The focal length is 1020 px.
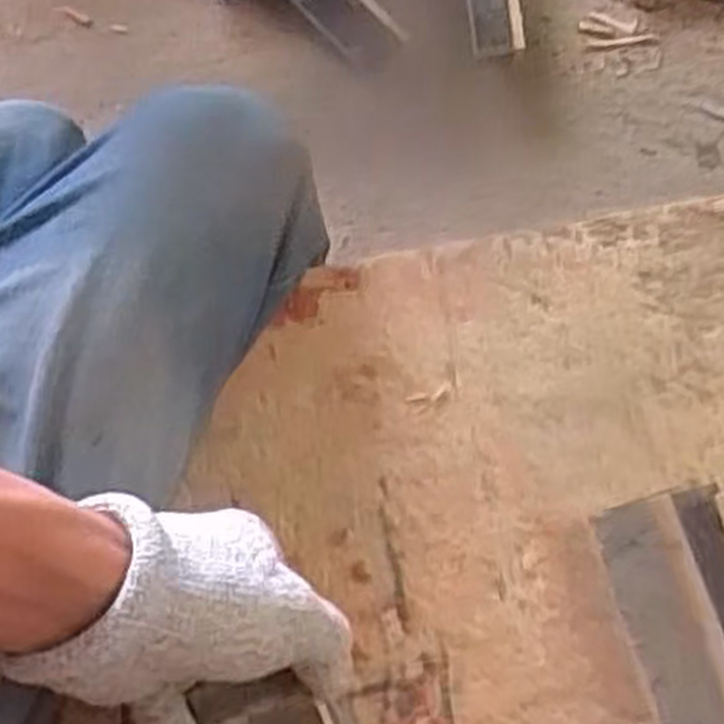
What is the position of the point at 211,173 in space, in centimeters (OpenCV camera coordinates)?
(-7.3, -9.1, 48.4)

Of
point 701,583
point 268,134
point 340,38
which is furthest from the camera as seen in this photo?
point 340,38

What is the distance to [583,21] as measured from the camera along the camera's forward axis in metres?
1.268

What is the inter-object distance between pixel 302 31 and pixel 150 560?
108.7cm

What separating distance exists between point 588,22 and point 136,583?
112.2 cm

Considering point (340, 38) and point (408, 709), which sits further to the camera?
point (340, 38)

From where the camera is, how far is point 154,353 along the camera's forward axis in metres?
0.442

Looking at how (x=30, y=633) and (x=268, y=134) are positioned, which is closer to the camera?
(x=30, y=633)

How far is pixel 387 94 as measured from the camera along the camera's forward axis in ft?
4.218

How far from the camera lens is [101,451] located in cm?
43.0

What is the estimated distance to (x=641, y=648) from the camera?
1.517 feet

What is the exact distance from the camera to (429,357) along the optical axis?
51.5 cm

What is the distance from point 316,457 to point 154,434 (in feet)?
0.313

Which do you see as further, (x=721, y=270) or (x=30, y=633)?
(x=721, y=270)

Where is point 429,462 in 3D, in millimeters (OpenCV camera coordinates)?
(32, 48, 500)

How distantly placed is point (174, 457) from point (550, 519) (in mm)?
178

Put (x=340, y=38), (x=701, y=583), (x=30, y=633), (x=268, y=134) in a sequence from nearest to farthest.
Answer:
(x=30, y=633) → (x=701, y=583) → (x=268, y=134) → (x=340, y=38)

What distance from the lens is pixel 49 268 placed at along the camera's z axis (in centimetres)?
45.6

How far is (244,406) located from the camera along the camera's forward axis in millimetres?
516

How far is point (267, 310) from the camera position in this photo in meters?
0.523

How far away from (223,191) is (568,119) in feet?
2.778

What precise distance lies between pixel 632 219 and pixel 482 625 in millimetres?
216

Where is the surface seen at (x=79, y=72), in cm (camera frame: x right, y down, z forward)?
(-38.4, -39.3, 135.0)
